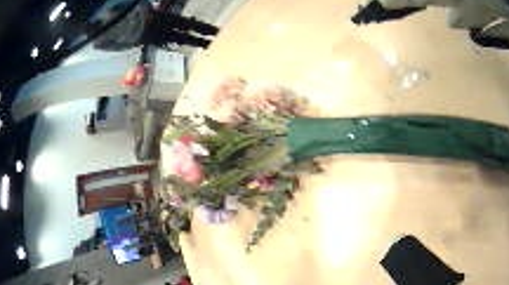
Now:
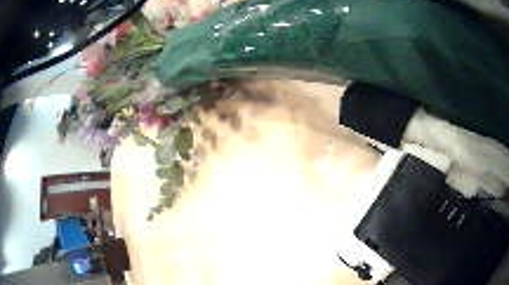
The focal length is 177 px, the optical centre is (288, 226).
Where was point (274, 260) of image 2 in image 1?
hidden
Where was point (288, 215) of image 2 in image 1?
hidden
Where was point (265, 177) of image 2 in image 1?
[361, 95]
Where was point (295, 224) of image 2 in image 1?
hidden
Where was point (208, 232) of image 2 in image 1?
hidden
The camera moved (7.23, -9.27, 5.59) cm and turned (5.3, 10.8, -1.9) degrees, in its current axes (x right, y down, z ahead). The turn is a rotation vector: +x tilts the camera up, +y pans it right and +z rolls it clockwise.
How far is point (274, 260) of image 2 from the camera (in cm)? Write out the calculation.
Same point in image 1: hidden, so can't triangulate
Depth by eye ≈ 14.1 cm
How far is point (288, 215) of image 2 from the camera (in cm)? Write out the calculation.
Same point in image 1: hidden, so can't triangulate
Depth by eye ≈ 12.9 cm
